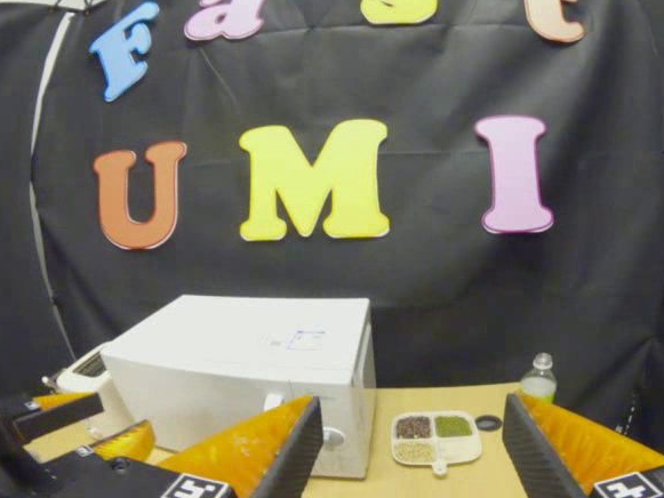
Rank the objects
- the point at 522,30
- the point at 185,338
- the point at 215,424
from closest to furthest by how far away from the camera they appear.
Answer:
the point at 215,424 → the point at 185,338 → the point at 522,30

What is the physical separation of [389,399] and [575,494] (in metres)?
0.74

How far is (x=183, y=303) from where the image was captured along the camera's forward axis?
28.63 inches

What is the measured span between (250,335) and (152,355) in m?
0.17

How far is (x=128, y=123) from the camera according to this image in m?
0.83

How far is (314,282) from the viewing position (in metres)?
0.86

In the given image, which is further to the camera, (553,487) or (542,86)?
(542,86)

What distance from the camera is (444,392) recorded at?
721 millimetres

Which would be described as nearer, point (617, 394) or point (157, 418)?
point (157, 418)

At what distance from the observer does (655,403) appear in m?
0.63

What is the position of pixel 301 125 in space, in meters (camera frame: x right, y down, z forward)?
(-0.081, -0.325, 0.807)

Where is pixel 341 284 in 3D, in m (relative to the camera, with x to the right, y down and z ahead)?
(0.020, 0.095, 0.852)

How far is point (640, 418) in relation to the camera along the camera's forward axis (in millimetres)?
678

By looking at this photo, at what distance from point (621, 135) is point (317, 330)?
848 mm

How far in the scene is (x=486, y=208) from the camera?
2.468 feet

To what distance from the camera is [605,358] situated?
741mm

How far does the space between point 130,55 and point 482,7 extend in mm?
951

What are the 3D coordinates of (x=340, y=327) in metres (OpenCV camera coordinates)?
(0.011, 0.142, 0.576)

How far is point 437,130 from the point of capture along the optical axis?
0.76 m

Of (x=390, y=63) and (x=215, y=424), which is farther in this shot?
(x=390, y=63)

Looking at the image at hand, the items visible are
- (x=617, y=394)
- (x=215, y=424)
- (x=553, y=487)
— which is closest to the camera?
(x=553, y=487)

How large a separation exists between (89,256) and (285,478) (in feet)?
3.62

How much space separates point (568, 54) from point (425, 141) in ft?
1.52
